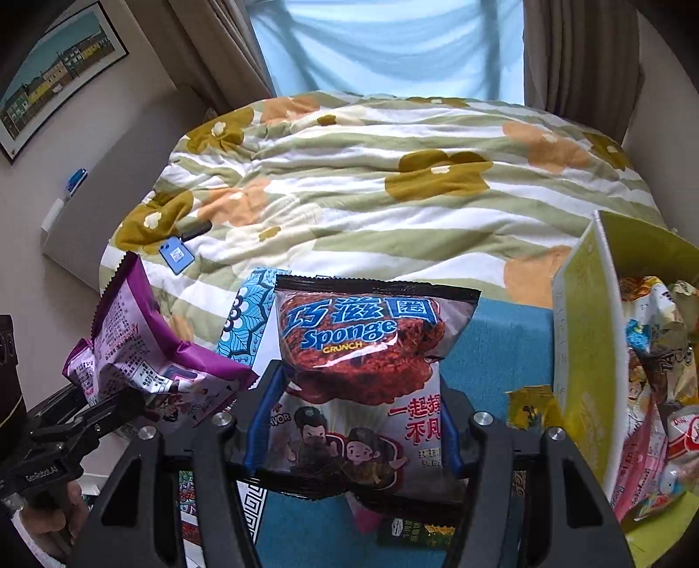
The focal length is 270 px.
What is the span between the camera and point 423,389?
86mm

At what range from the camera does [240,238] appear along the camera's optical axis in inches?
25.51

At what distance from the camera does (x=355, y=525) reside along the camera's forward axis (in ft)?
0.621

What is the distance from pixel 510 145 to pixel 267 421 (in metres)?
0.794

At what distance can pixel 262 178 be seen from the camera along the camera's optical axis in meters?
0.767

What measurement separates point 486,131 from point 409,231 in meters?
0.442

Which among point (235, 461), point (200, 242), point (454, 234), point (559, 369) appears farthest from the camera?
point (200, 242)

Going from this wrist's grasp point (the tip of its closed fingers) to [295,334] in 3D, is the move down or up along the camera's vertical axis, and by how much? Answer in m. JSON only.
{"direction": "up", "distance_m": 0.022}

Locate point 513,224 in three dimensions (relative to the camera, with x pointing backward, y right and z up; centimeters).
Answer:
(-45.8, 33.4, 15.0)

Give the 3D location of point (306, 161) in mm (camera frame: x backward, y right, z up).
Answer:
(-720, -129, 407)

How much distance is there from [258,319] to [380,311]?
24.9cm

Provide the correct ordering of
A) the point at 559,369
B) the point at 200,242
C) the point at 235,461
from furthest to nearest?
1. the point at 200,242
2. the point at 559,369
3. the point at 235,461

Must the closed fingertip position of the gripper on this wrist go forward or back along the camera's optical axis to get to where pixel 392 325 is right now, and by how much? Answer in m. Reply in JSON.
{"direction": "back", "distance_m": 0.035}

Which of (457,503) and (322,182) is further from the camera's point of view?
(322,182)

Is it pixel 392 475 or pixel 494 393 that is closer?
pixel 392 475

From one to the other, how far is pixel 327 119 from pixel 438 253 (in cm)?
63.7

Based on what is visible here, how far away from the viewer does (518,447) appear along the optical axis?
0.062 m

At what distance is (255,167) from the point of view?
0.790m

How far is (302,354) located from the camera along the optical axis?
0.096 meters

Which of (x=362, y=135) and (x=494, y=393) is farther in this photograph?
(x=362, y=135)

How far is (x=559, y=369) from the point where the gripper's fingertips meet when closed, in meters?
0.207

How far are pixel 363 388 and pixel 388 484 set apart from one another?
0.037 m

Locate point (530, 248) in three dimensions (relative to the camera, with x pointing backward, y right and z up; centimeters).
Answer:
(-43.9, 35.8, 9.9)

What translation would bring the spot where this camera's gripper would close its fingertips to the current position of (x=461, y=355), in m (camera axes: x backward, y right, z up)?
(-0.112, 0.108, -0.019)

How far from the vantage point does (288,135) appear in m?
0.788

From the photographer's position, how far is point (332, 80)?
38.24 inches

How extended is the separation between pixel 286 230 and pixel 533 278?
0.543 metres
